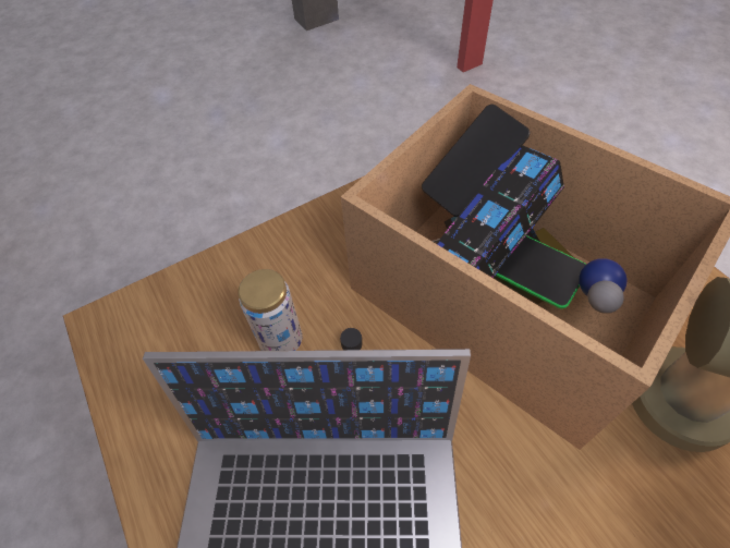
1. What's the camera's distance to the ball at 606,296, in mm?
Approximately 595 mm.
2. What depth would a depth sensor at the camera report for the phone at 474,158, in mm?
About 697 mm from the camera.
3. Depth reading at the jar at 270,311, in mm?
It's about 646 mm away.
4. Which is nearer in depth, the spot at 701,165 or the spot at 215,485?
The spot at 215,485 is closer.
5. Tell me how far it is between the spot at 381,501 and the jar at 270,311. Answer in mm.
Around 274 mm, point to point.
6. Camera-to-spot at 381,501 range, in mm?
Somewhere near 633 mm.
